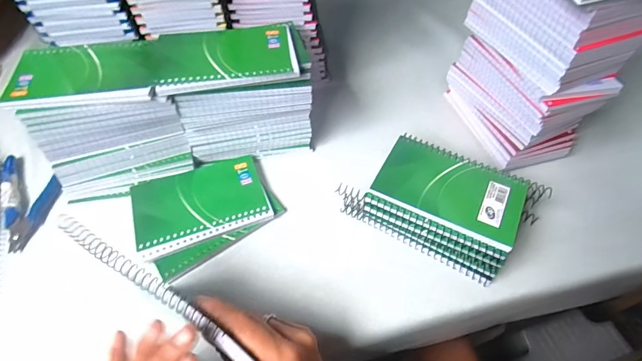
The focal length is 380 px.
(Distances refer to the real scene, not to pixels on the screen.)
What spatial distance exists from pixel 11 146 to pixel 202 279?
30.7 cm

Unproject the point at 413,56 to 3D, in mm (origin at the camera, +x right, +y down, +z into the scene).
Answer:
(137, -183, 557)

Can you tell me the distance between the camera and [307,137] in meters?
0.427

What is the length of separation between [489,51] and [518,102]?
0.064m

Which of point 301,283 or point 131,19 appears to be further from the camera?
point 131,19

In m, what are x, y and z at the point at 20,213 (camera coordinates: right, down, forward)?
(-0.307, 0.034, 0.385)

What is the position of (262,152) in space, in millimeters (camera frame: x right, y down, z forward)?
(-66, -32, 429)

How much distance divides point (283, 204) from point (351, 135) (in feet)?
0.421

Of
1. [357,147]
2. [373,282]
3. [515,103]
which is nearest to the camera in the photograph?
[373,282]

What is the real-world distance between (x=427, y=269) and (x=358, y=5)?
18.52 inches

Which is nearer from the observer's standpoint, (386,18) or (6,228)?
(6,228)

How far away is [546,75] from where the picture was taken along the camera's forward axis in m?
0.336

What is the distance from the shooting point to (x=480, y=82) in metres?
0.423

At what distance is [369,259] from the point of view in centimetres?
35.7

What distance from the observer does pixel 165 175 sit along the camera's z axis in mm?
405

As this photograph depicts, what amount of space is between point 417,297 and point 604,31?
0.883 ft

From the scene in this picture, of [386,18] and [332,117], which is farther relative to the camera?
[386,18]

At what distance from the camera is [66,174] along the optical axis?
14.84 inches

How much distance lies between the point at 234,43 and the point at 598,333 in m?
0.820

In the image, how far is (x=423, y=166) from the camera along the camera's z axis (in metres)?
0.367

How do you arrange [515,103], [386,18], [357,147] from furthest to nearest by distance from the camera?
[386,18] > [357,147] > [515,103]

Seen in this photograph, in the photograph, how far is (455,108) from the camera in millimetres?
478

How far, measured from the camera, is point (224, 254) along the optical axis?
0.363 metres
